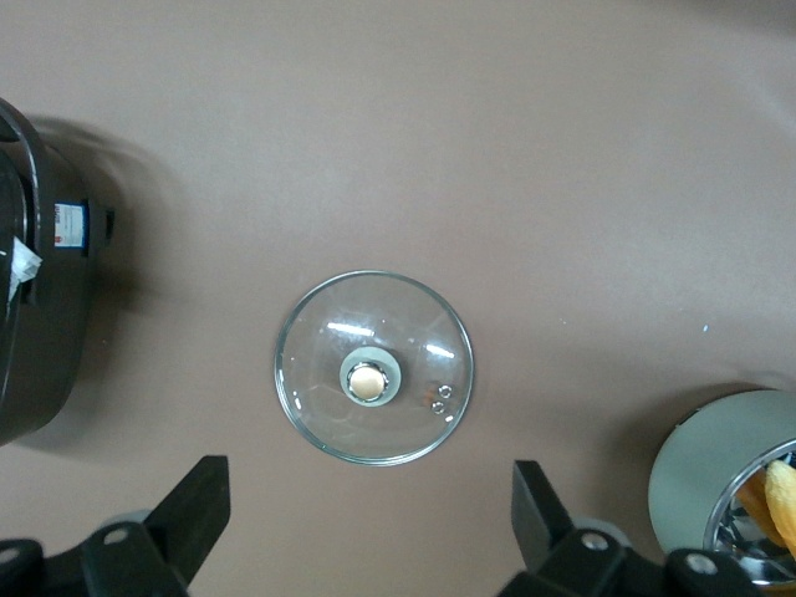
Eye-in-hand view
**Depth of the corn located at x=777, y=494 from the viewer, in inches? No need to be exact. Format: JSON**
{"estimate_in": 19}

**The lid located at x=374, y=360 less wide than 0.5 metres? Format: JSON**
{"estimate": true}

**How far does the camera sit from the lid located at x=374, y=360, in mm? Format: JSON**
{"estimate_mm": 539}

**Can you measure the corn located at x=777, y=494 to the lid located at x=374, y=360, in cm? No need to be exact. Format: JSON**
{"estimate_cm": 43}

